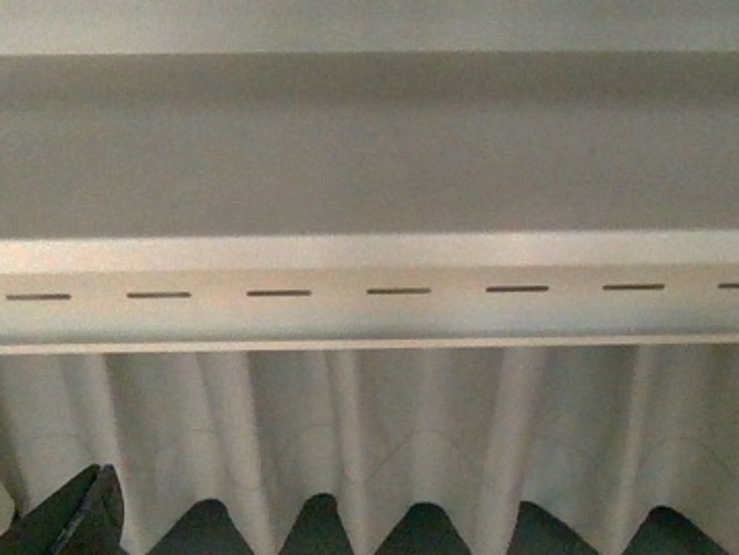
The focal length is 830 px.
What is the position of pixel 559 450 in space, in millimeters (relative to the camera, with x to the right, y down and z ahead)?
(197, 179, 852)

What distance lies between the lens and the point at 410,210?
464 mm

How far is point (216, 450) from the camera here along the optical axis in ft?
2.676

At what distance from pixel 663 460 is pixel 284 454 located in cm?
39.1

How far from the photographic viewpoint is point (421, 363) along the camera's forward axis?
0.777 meters

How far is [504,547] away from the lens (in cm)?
82.9

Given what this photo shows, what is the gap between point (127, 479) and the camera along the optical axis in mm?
793

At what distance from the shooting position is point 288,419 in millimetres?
792

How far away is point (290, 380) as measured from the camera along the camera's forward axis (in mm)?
783

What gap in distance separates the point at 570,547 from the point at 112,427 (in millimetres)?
479

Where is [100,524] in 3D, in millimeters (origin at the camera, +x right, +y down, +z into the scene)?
(-30, 28, 91)

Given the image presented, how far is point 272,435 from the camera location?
0.791m

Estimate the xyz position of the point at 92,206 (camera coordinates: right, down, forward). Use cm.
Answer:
(-15.2, -3.9, 45.1)

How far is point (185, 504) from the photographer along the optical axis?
2.786 feet
